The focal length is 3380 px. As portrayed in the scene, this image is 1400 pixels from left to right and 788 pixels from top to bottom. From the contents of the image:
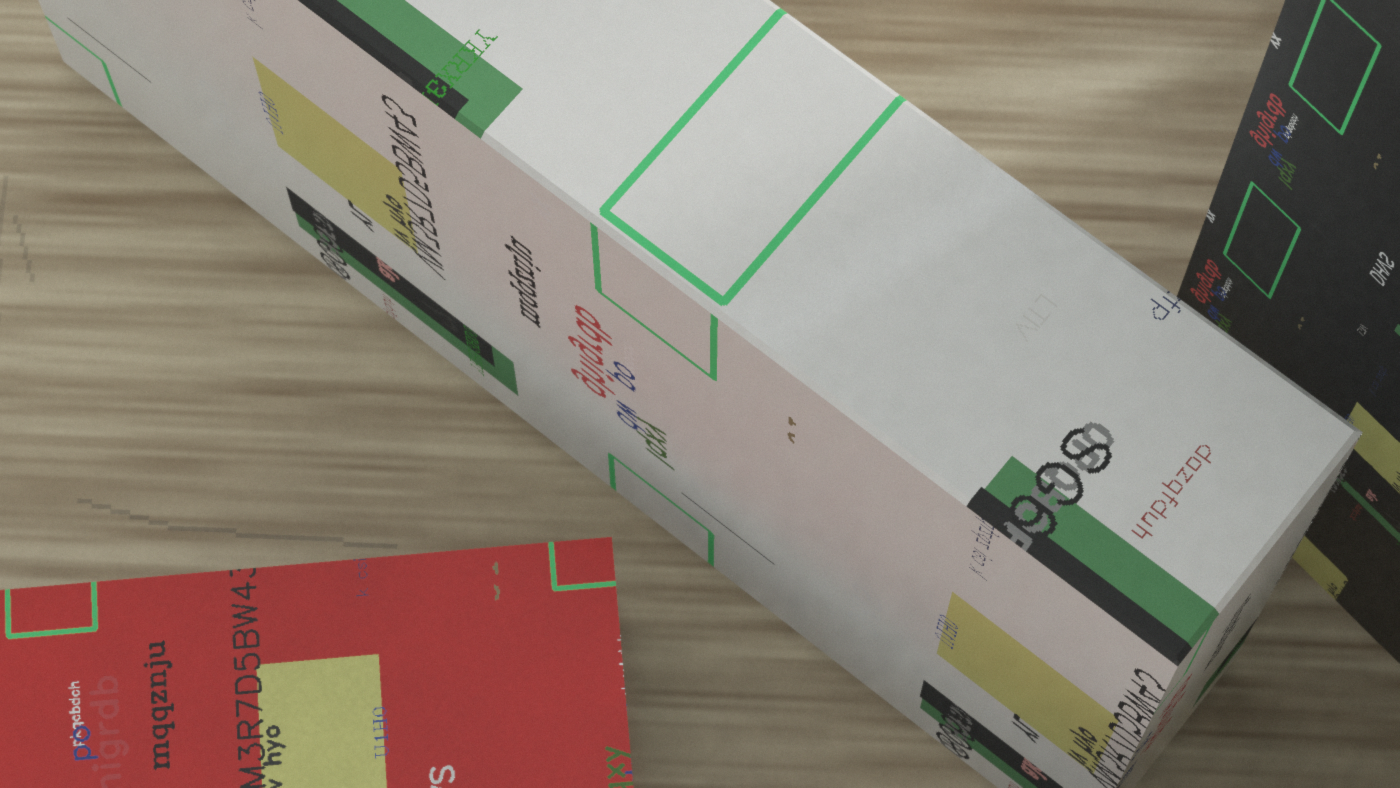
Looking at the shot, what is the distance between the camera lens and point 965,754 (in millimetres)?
470

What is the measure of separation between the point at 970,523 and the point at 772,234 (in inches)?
1.60

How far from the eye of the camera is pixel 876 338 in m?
0.388

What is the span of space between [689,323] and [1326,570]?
0.123 meters

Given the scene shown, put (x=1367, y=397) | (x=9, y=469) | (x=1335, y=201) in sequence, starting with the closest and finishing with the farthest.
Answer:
1. (x=1335, y=201)
2. (x=1367, y=397)
3. (x=9, y=469)

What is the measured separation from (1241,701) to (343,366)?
0.453 feet

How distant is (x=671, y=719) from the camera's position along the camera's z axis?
476 mm

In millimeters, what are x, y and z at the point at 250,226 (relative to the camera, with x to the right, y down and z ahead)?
(-67, -25, 502)

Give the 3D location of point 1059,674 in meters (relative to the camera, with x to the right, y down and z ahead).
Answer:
(0.044, 0.034, 0.409)

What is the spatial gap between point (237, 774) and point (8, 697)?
3.2 cm

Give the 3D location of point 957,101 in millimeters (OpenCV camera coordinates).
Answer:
(39, -44, 509)

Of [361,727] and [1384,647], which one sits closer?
[361,727]

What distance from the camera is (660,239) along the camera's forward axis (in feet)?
1.288

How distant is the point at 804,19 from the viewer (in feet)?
1.684

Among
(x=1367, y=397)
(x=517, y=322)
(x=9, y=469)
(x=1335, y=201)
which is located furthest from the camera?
(x=9, y=469)

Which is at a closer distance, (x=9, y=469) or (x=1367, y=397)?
(x=1367, y=397)

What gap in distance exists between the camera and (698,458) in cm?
44.3

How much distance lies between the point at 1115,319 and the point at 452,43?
0.085 metres

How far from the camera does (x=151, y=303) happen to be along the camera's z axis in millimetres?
498

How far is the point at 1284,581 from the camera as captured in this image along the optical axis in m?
0.483

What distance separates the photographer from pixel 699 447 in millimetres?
439

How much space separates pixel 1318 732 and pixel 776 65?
139mm
